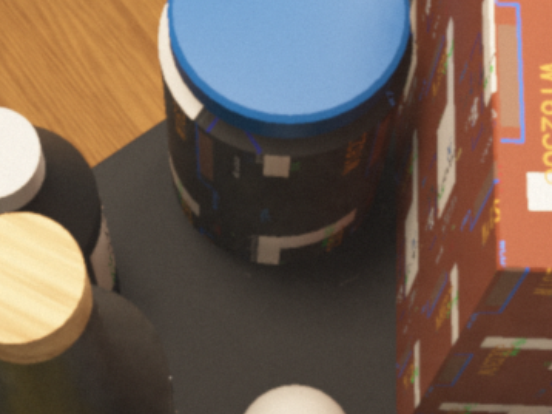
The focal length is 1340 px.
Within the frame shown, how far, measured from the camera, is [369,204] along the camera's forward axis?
53.1 cm

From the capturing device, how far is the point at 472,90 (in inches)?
14.72

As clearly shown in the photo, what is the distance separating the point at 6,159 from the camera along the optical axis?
0.403m

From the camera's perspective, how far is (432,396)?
44.6 centimetres

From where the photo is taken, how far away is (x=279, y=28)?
0.429m

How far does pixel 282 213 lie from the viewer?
481 mm

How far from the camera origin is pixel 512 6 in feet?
1.157

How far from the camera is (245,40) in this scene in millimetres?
427
